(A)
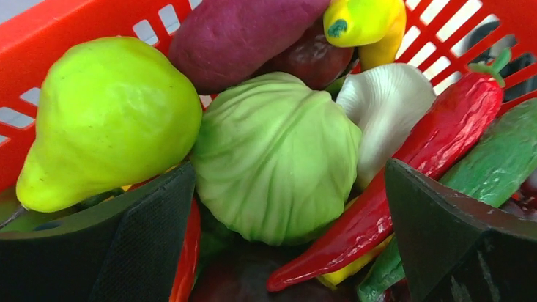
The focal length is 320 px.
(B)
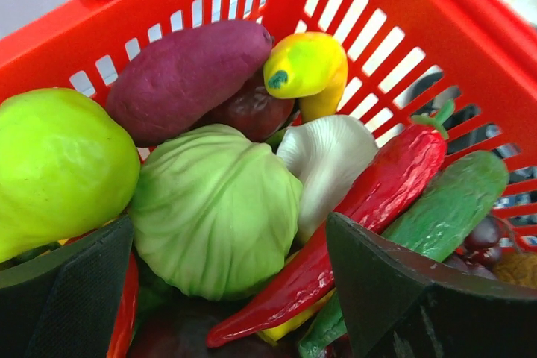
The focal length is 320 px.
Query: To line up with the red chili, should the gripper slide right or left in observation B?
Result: right
